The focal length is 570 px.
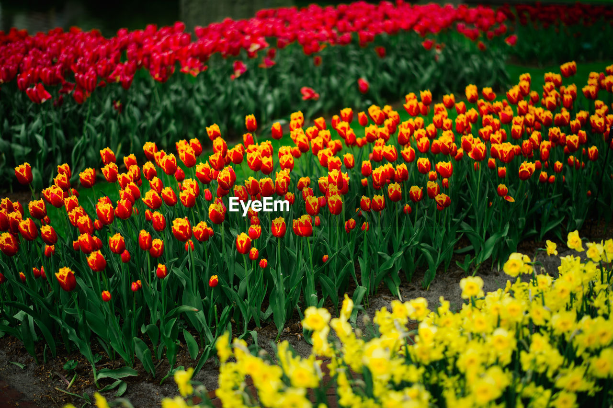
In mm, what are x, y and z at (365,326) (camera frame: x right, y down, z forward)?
(320, 667, 3133)

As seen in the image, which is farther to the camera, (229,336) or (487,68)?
(487,68)

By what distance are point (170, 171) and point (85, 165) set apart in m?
2.56

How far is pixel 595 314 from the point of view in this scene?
92.5 inches

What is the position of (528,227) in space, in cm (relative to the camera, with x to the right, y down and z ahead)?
(152, 16, 393)

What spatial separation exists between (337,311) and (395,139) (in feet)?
6.01

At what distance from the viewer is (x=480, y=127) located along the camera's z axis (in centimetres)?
479

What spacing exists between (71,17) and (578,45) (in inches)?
694

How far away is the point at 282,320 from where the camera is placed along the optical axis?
9.70 ft

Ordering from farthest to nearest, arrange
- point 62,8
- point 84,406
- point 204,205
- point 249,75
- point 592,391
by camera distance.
point 62,8 → point 249,75 → point 204,205 → point 84,406 → point 592,391

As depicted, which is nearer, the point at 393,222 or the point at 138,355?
the point at 138,355

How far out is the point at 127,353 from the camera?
279 centimetres

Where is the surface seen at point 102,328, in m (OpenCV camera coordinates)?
(-0.99, 0.60, 2.79)

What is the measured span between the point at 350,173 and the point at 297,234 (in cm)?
138

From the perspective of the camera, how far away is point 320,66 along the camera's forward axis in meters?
7.49

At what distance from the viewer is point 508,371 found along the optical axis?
189 centimetres

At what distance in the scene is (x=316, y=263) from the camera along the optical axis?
129 inches

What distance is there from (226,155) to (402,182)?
119 cm

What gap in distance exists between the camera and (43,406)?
2627mm

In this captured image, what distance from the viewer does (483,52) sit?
27.5ft

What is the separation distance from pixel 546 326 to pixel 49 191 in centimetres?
244

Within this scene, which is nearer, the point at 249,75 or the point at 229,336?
the point at 229,336

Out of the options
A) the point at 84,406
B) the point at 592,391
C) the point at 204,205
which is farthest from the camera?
the point at 204,205
